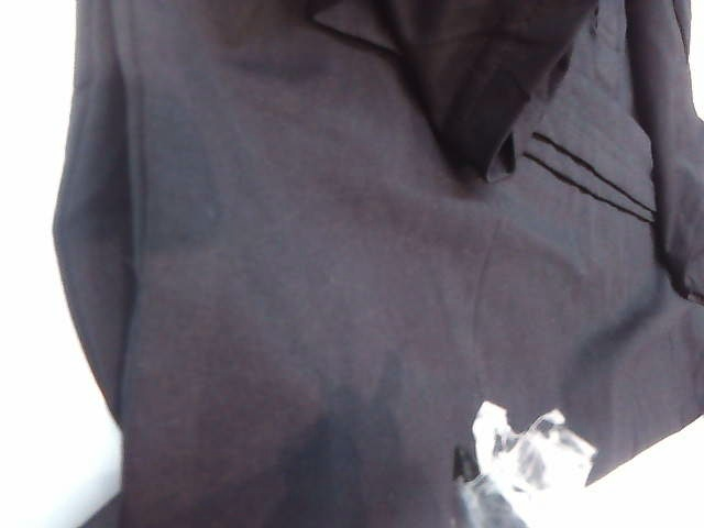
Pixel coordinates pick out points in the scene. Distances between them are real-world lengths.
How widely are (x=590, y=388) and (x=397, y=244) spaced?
5.84 inches

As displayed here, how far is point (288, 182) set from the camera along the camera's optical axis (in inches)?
4.95

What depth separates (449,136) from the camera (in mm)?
174

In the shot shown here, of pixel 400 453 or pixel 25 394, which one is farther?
pixel 400 453

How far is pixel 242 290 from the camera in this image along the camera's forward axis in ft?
0.362

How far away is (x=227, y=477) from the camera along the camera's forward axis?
0.108m

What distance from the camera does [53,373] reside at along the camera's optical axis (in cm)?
8.8

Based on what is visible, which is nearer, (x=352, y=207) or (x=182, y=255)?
(x=182, y=255)

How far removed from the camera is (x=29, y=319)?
0.085 metres

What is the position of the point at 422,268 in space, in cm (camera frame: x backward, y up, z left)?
(-16.1, -0.1, -2.0)

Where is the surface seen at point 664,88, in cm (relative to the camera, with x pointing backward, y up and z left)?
(-30.5, 10.8, -18.5)

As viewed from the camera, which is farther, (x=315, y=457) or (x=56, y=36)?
(x=315, y=457)

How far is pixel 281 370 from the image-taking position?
4.55 inches

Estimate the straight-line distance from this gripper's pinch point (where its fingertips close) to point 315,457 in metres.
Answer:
0.028

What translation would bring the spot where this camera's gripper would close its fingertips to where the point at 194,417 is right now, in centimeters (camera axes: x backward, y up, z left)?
(-0.8, 0.7, 2.5)

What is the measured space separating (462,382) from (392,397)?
1.54 inches

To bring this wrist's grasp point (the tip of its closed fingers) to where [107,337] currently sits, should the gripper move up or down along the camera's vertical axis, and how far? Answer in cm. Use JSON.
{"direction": "up", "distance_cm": 2.5}

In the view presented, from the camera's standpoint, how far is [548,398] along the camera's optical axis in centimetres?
21.7

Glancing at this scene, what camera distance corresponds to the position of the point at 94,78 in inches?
3.58

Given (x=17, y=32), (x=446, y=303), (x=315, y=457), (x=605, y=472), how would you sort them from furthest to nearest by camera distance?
(x=605, y=472) > (x=446, y=303) > (x=315, y=457) > (x=17, y=32)

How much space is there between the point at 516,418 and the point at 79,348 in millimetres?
162

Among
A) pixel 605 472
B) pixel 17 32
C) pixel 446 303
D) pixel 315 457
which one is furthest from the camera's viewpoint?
pixel 605 472

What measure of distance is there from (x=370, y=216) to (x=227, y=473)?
76 mm

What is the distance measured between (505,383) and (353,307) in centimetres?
8.9

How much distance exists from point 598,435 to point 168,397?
0.709 feet

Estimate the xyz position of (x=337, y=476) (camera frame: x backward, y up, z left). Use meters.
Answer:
(-0.125, -0.053, 0.006)

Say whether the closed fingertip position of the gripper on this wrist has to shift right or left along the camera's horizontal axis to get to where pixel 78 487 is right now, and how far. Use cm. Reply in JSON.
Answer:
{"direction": "left", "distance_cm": 4.2}
